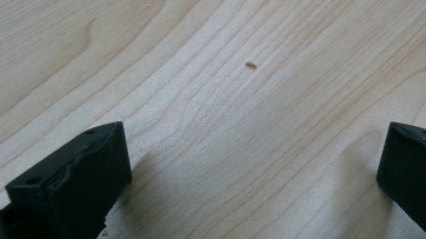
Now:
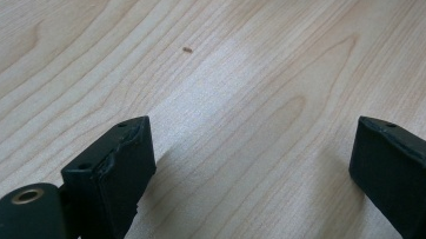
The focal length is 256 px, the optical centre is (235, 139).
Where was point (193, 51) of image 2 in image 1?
[257, 67]
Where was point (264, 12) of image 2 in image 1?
[335, 27]
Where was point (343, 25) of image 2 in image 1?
[425, 49]
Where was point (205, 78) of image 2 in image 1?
[270, 100]
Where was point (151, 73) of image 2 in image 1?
[211, 89]
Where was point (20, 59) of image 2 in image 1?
[71, 61]
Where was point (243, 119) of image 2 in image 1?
[312, 152]
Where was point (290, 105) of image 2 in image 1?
[365, 140]
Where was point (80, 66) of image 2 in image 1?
[134, 74]
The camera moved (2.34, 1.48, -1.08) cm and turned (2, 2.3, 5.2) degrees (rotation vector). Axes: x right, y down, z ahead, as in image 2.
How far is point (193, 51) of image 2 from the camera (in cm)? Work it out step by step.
In image 1: (257, 67)
Lens distortion: small
Corrected for the turn = (257, 67) rotated by (-2, -2.3, -5.2) degrees = (240, 75)
Shift in x = 240 - 193 = 47 px
Pixels from centre = 240 - 235 = 5 px
Depth = (focal length * move right - pixels from centre * move ahead) / shift = (256 * 2.34 - 5 * (-1.08)) / 47 = (599.04 - (-5.4)) / 47 = 604.44 / 47 = 12.9 cm
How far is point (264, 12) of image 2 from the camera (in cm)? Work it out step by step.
In image 1: (335, 27)
Lens distortion: small
Corrected for the turn = (335, 27) rotated by (-2, -2.3, -5.2) degrees = (312, 31)
Shift in x = 312 - 264 = 48 px
Pixels from centre = 312 - 235 = 77 px
Depth = (focal length * move right - pixels from centre * move ahead) / shift = (256 * 2.34 - 77 * (-1.08)) / 48 = (599.04 - (-83.16)) / 48 = 682.2 / 48 = 14.2 cm
